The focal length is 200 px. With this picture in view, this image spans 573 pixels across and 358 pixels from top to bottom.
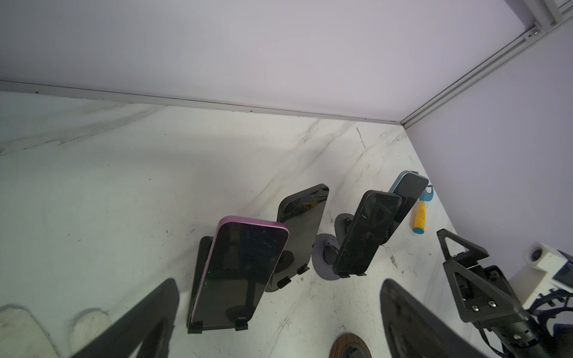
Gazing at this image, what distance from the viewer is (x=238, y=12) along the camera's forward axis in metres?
0.306

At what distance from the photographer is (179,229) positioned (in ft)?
1.004

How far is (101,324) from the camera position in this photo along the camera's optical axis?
0.756 ft

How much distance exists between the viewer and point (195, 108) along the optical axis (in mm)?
401

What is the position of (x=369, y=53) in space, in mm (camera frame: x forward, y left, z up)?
(450, -196, 257)

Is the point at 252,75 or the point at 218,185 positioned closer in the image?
the point at 218,185

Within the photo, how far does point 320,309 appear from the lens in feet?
1.164

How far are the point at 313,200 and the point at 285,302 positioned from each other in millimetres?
200

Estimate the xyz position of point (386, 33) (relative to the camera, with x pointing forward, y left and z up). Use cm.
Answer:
(41.4, -21.4, 27.6)

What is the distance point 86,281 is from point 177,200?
0.134 meters

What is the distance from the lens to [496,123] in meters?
0.611

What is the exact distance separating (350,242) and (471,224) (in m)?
0.652

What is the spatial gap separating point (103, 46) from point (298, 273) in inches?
16.79

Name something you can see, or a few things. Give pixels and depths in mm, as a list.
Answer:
- purple phone [242,272]: 217 mm
- black phone [302,236]: 256 mm

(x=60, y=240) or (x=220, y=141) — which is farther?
(x=220, y=141)

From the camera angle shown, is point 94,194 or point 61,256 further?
point 94,194

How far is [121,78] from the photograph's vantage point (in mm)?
345

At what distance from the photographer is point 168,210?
0.310 m
